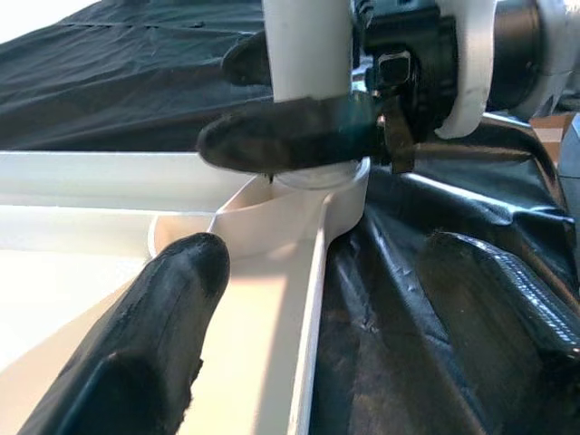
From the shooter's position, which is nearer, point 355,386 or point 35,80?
point 355,386

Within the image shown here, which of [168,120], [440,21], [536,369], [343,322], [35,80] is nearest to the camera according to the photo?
[536,369]

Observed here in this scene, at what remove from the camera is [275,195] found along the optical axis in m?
0.194

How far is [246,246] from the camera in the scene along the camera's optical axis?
18.3 centimetres

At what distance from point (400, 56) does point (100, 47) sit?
46.2cm

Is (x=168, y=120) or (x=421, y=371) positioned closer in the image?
(x=421, y=371)

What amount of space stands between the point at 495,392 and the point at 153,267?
0.232ft

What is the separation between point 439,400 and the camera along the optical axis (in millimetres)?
129

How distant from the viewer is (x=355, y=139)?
0.153 m

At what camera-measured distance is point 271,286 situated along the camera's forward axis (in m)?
0.171

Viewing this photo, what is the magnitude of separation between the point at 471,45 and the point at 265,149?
3.31 inches

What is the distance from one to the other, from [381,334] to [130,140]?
0.804 ft

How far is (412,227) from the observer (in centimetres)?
19.8

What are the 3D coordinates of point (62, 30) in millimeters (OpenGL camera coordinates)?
(-349, 284, -546)

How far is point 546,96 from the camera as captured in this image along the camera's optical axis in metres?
0.147

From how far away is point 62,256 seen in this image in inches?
7.84

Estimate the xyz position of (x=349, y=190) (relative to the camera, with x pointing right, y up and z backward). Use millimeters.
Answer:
(27, 14, -187)

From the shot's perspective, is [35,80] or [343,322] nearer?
[343,322]

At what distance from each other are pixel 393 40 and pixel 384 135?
3.5cm

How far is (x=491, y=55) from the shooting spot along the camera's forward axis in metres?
0.130

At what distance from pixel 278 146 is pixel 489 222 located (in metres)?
0.122

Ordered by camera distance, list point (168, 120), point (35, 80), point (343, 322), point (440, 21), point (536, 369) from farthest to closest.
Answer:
1. point (35, 80)
2. point (168, 120)
3. point (343, 322)
4. point (440, 21)
5. point (536, 369)

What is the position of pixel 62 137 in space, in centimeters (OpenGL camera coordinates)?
(-19.5, 6.9, -30.5)
